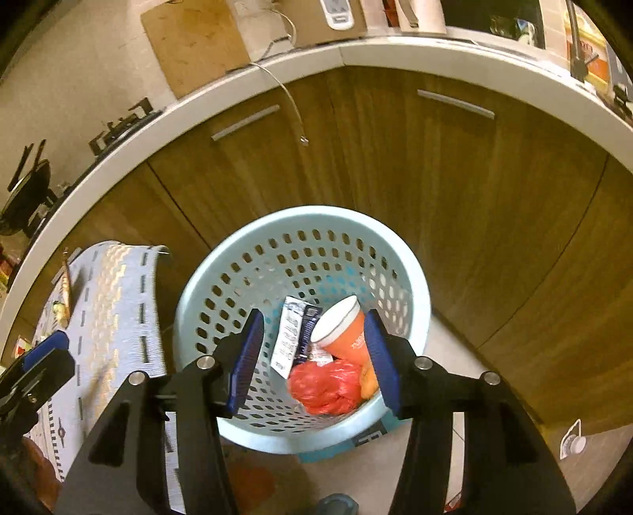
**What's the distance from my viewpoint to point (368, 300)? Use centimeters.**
~35.5 cm

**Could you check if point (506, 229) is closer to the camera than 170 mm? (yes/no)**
No

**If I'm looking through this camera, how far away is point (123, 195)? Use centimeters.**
~34.2 cm

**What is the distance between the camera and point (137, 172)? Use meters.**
~0.337 m

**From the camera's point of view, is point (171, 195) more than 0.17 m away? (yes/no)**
Yes

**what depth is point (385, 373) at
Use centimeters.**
~8.2 cm

